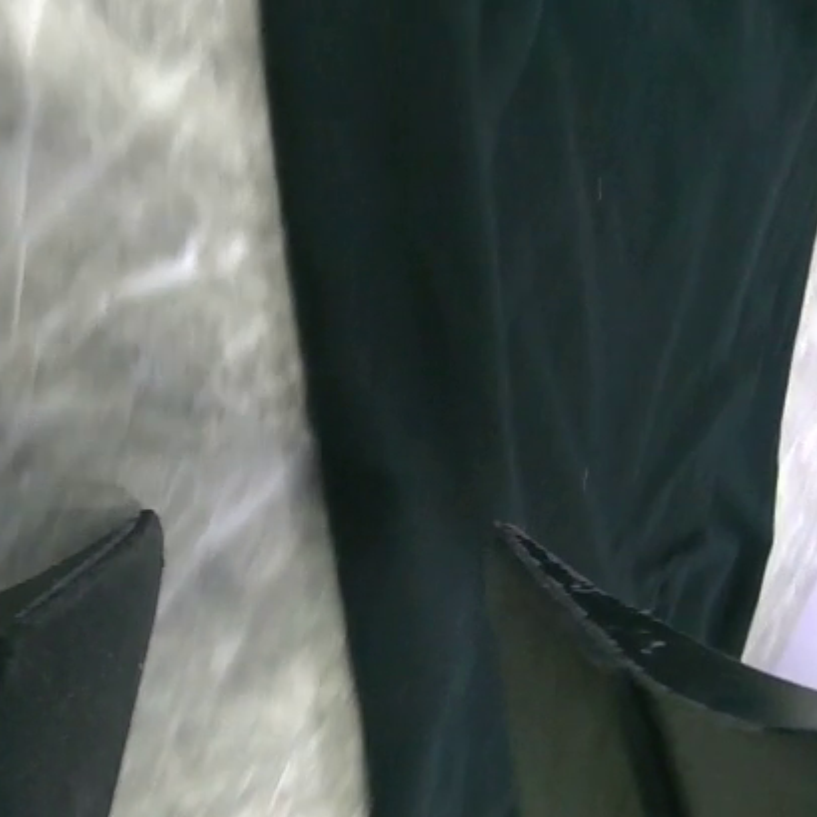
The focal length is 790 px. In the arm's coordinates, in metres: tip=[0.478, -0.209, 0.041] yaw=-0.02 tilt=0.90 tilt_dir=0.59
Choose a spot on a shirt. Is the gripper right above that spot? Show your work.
Shirt: pixel (554, 280)
Going straight down, the gripper lands at: (238, 493)
Offset right in the picture ≈ 0.097 m
Offset up in the picture ≈ 0.033 m
Picture right, in the arm's axes = (cos(yaw), sin(yaw)) = (cos(-0.02), sin(-0.02)) = (1.000, -0.020)
Picture up, in the arm's axes = (-sin(yaw), cos(yaw)) = (0.020, 1.000)
Move = offset right * picture right + offset up * picture up = 0.097 * (1.000, -0.020) + 0.033 * (0.020, 1.000) = (0.098, 0.031) m
Target = tip + move = (0.478, -0.209) + (0.098, 0.031) = (0.576, -0.178) m
Length of the move = sqrt(0.098^2 + 0.031^2) = 0.103 m
Lined up (within 0.02 m)? 0.103 >= 0.02, so no
